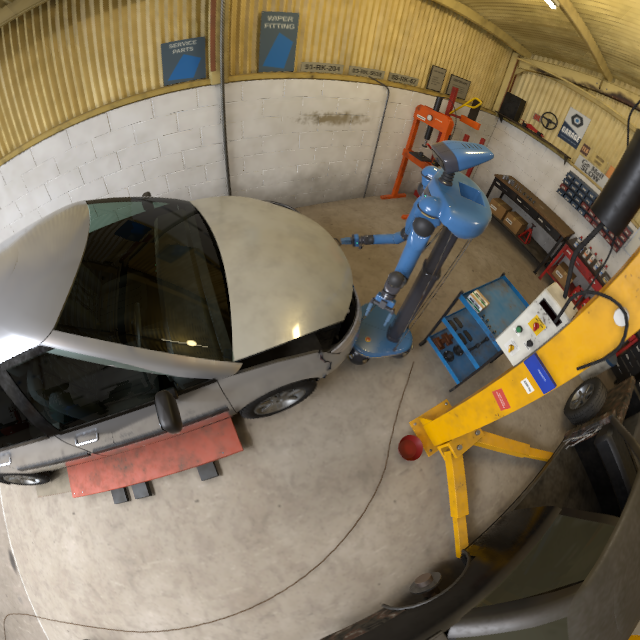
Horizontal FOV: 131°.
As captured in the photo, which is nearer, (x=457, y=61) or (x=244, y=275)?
(x=244, y=275)

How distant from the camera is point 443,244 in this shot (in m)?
1.435

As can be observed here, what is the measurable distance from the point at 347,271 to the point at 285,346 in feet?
2.139

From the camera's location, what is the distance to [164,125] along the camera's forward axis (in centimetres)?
197.1

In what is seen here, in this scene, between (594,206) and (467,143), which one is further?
(467,143)

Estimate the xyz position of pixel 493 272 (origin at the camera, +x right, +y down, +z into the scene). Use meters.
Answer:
(2.497, -0.684, 3.445)

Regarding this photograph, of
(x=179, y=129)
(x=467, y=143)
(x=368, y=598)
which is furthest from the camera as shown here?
(x=179, y=129)

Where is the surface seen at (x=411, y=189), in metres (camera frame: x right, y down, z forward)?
(1.587, -2.264, 4.305)

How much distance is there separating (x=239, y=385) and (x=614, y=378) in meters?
5.388

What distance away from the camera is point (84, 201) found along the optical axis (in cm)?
126.9

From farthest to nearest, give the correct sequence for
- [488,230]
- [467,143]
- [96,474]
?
[488,230], [96,474], [467,143]

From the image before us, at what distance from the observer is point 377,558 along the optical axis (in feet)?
4.964

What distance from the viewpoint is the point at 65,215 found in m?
1.127

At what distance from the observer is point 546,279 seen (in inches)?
142.74

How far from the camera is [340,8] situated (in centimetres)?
160.9

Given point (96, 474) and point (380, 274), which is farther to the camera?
point (380, 274)

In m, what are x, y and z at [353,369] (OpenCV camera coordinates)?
(0.293, 0.433, 2.404)

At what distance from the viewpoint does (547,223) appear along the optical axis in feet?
10.216

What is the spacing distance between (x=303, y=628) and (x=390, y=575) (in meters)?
0.786

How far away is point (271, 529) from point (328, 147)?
13.095 feet

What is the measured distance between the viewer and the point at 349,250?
326.9 centimetres

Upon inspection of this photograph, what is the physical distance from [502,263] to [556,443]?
271.9 cm

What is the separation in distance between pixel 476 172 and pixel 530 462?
17.150 feet
